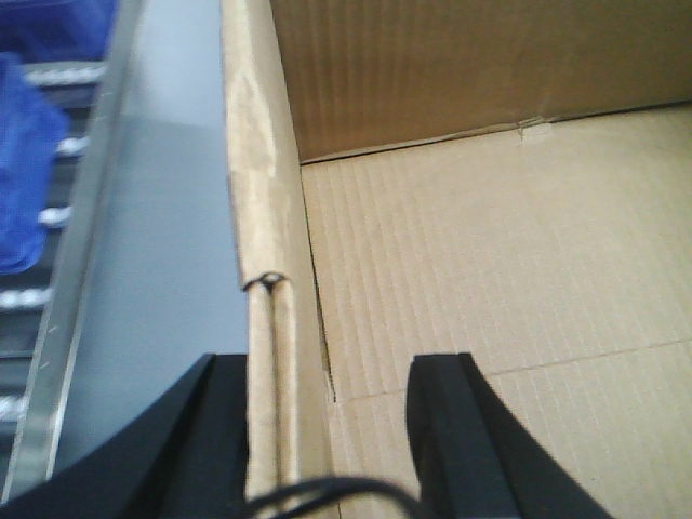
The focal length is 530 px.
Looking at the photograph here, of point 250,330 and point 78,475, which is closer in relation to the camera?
point 78,475

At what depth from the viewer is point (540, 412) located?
270mm

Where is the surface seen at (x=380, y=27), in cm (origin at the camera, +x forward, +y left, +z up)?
(25.2, -2.2, 9.8)

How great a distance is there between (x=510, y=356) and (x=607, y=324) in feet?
0.185

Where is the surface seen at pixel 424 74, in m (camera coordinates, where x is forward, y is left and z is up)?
(0.286, -0.049, 0.086)

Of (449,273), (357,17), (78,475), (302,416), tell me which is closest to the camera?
(78,475)

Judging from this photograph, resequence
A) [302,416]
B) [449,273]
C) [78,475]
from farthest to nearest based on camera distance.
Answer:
[449,273] → [302,416] → [78,475]

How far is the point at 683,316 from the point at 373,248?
173 mm

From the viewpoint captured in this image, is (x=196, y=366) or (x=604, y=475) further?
(x=604, y=475)

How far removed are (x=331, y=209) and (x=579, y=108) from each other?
16.6 centimetres

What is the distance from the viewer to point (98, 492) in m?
0.065

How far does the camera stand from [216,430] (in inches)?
3.31

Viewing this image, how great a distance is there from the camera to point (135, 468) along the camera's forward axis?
0.070 metres

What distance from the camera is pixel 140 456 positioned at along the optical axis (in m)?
0.072

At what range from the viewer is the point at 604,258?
0.306 meters

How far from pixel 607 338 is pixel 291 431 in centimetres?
25.5

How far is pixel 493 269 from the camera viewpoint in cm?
30.4

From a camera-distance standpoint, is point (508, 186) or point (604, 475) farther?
point (508, 186)

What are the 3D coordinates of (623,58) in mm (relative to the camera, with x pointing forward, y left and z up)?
(295, -159, 97)

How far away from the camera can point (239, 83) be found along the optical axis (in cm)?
12.0

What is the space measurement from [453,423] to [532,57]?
253 mm

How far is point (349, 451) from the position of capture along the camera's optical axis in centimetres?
26.2

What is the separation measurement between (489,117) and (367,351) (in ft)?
0.531
